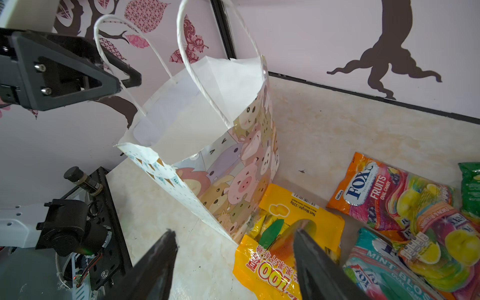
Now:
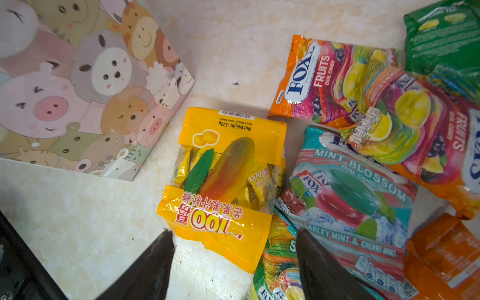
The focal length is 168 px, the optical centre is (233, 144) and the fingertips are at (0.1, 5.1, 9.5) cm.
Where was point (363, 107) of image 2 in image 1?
[415, 229]
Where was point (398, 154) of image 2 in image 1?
[448, 283]
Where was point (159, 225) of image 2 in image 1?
[222, 263]
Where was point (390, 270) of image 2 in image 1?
out of view
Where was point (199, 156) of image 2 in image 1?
[271, 221]
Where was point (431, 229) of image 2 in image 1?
out of view
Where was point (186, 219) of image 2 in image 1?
[255, 267]
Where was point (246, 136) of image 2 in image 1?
[310, 219]
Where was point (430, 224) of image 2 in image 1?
out of view
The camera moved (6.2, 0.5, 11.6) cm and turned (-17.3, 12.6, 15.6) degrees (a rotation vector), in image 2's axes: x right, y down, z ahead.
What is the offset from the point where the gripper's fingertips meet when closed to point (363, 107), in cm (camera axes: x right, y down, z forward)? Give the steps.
In image 1: (415, 229)
Lens distortion: small, but non-square pixels can throw off triangulation
Depth ≈ 20.2 cm
Right of the camera ≈ 15.7 cm
Down from the camera ≈ -4.2 cm
From the fingertips = (right, down, depth) − fingertips = (15.7, -4.2, 20.2) − (0.1, 5.1, 9.5) = (15.6, -9.3, 10.7) cm
Between the fingers? no
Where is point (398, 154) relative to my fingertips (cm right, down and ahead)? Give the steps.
In image 1: (448, 283)
Lens distortion: small
Corrected for the turn = (448, 283) rotated by (17.3, -12.6, -15.6) degrees = (368, 158)
Disparity in x = 368 − 398 = -30 px
Pixels from centre = 368 − 233 = 135 px
Depth = (focal length × move right − pixels from centre × move ahead) / disparity = (168 × 6.2 − 135 × 11.6) / (-30) = (1041.6 − 1566) / (-30) = -524.4 / (-30) = 17.5 cm
Right of the camera = (x − centre x) × depth / focal length = (398 − 233) × 17.5 / 168 = 17.2 cm
Down from the camera = (y − centre y) × depth / focal length = (154 − 144) × 17.5 / 168 = 1.0 cm
From the fingertips = (right, down, depth) − fingertips = (17.2, 1.0, 17.5) − (0.1, 5.1, 9.5) = (17.1, -4.1, 8.0) cm
Between the fingers? no
